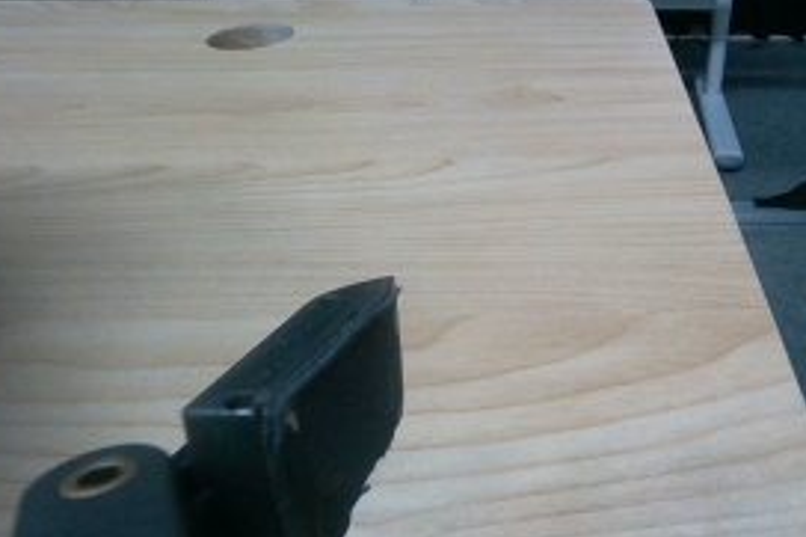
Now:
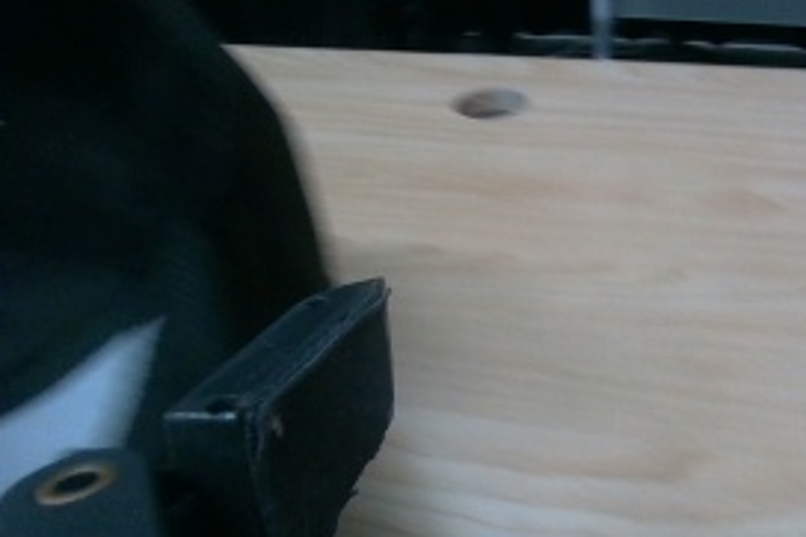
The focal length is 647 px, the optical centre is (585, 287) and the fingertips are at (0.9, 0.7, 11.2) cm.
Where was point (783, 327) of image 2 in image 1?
[561, 196]
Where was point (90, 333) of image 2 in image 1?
out of view
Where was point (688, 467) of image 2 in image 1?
[448, 333]
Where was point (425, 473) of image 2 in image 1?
[112, 385]
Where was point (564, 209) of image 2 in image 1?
[324, 119]
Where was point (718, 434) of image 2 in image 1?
[483, 299]
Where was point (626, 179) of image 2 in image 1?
[397, 89]
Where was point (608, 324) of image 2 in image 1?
[363, 214]
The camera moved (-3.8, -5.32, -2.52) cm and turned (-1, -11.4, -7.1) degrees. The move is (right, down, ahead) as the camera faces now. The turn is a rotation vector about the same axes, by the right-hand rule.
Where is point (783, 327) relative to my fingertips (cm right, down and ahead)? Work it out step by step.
Same point in image 1: (561, 196)
Lens distortion: small
With the camera's turn undone = (561, 196) rotated by (1, 11.4, 7.1) degrees = (703, 189)
Shift in y = 189 − 327 = -138 px
Pixels from centre = 189 − 287 = -98 px
Depth = (focal length × move down − pixels from centre × move ahead) ÷ shift = (647 × (-5.32) − (-98) × (-2.52)) ÷ (-138) = (-3442.04 − 246.96) ÷ (-138) = -3689 ÷ (-138) = 26.7 cm
Right of the camera = (x − centre x) × depth ÷ focal length = (783 − 585) × 26.7 ÷ 647 = 8.2 cm
Down from the camera = (y − centre y) × depth ÷ focal length = (327 − 287) × 26.7 ÷ 647 = 1.7 cm
From the fingertips = (right, down, depth) − fingertips = (8.2, 1.7, 26.7) − (0.9, 0.7, 11.2) = (7.3, 1.0, 15.5) cm
Between the fingers? no
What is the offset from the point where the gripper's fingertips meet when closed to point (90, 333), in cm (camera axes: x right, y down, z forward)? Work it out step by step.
Same point in image 1: out of view, so can't triangulate
Depth by eye ≈ 24.3 cm
Right of the camera ≈ -18.8 cm
Down from the camera ≈ 1.8 cm
From the fingertips = (right, down, depth) − fingertips = (-18.8, 1.8, 24.3) − (0.9, 0.7, 11.2) = (-19.7, 1.1, 13.1) cm
Between the fingers? no
